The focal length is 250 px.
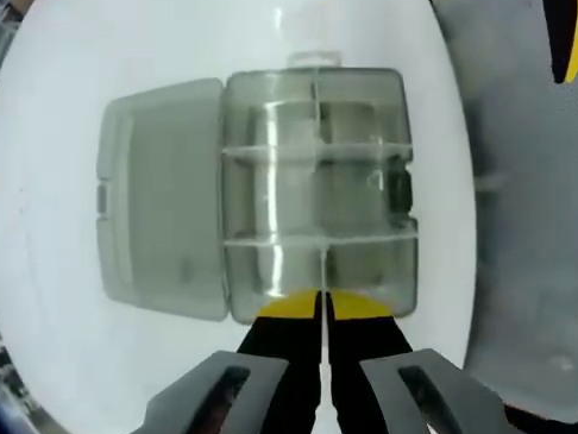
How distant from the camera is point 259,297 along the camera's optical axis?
186mm

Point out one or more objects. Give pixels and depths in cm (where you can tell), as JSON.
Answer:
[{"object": "thin clear divider", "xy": [324, 270]}, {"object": "clear plastic compartment box", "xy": [271, 192]}, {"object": "white table", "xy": [165, 13], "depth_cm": 19.7}]

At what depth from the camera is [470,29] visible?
15.1 centimetres

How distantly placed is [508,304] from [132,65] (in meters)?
0.459

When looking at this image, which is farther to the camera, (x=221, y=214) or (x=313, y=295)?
(x=221, y=214)

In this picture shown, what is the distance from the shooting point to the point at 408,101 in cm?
18.0

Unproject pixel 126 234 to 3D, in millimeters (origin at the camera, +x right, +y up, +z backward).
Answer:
(-142, -20, -188)

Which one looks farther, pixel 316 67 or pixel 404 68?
pixel 404 68

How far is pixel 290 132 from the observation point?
188 millimetres

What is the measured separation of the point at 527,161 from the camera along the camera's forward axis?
5.76 inches

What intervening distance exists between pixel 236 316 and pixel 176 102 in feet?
0.520

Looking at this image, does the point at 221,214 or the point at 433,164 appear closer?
the point at 221,214

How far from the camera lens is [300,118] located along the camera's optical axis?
0.612 ft

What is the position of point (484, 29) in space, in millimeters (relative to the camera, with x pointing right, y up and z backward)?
(188, 178, -137)

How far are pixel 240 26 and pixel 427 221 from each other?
0.247m

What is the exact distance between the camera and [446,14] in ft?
0.542

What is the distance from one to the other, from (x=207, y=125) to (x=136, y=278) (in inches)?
5.43

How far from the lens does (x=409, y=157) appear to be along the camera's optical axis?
0.457ft
